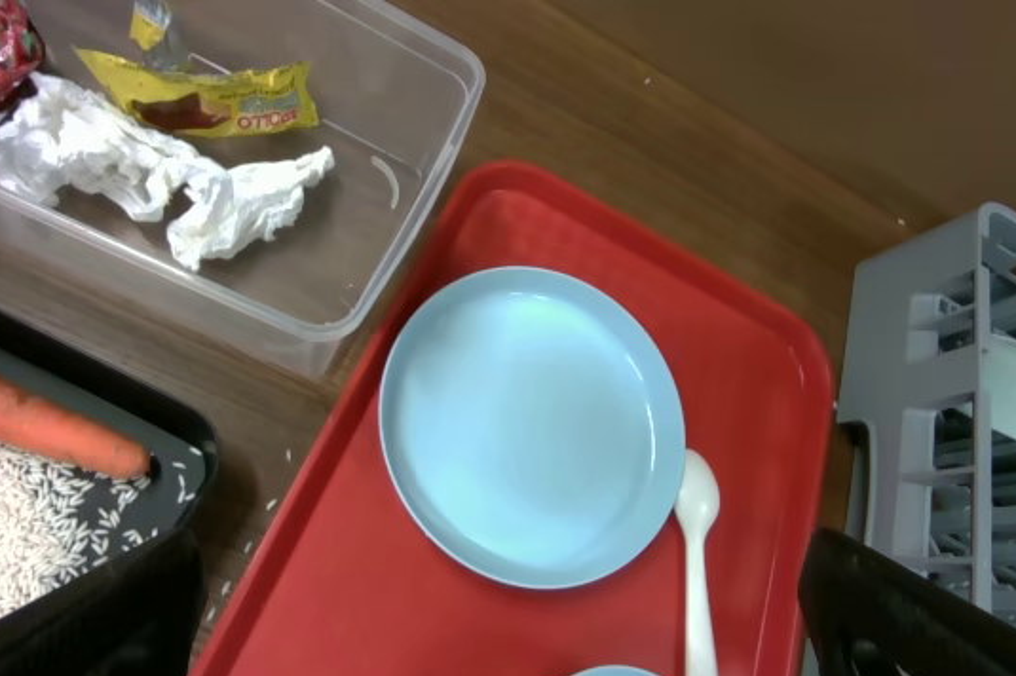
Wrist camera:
Q1. Does the plate at column 534, row 418 measure less than 82 mm from side to side? Format: JSON
A1. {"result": false}

Q2. How far is the white spoon at column 699, row 502 from the red tray at column 361, row 608, in mm? Format: JSON
A2. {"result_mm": 206}

Q3. From the camera's point of view, is the red tray at column 361, row 608 or the white spoon at column 699, row 502 farther away? Format: JSON
A3. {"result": "white spoon"}

